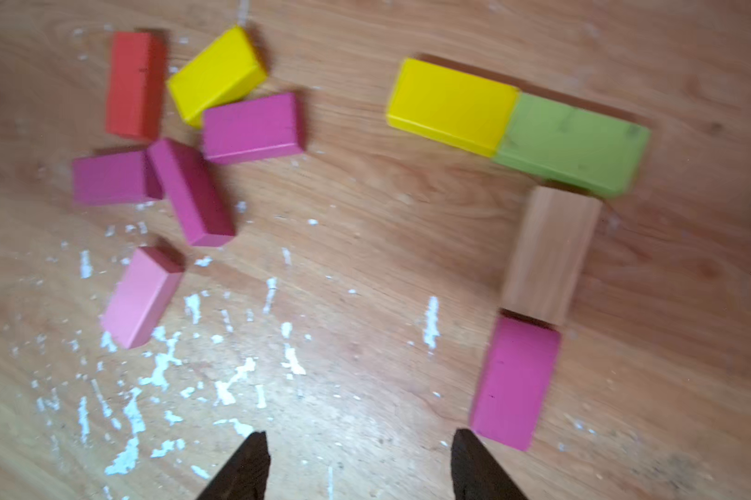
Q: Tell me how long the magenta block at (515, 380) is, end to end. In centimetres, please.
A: about 6.1 centimetres
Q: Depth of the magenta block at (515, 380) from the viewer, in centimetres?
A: about 16.1 centimetres
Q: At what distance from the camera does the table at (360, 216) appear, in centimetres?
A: about 19.0 centimetres
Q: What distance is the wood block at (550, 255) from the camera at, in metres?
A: about 0.157 metres
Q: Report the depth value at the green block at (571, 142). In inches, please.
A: about 5.9 inches
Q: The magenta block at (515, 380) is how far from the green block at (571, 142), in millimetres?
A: about 113 millimetres
